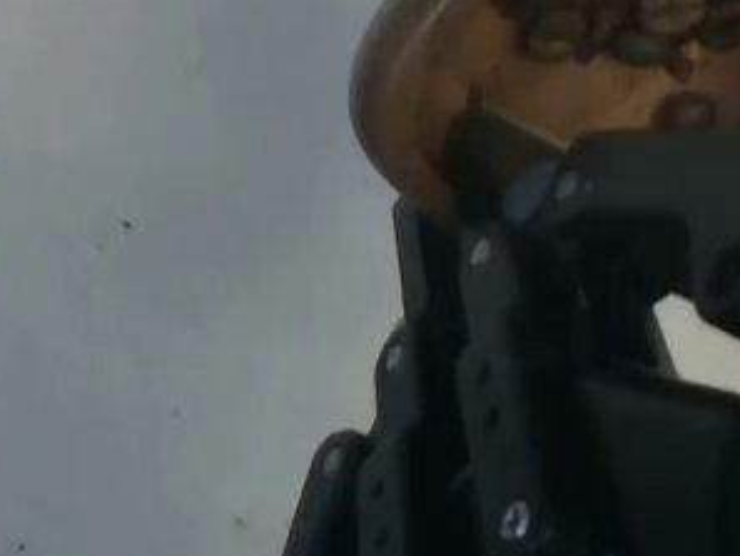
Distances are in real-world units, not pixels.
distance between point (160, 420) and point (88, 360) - 1.1 inches
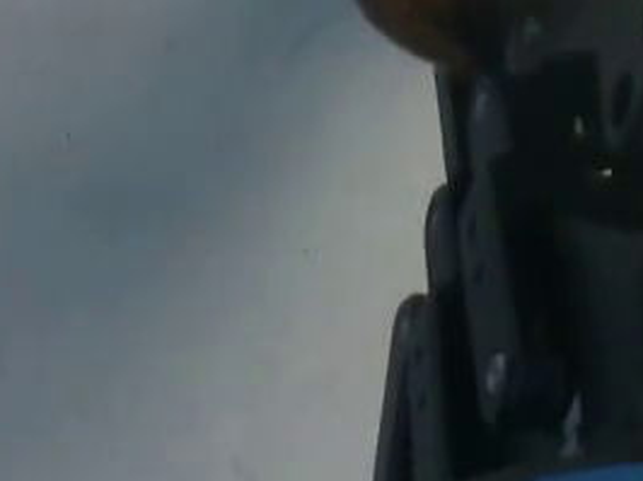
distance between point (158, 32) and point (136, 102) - 0.7 inches
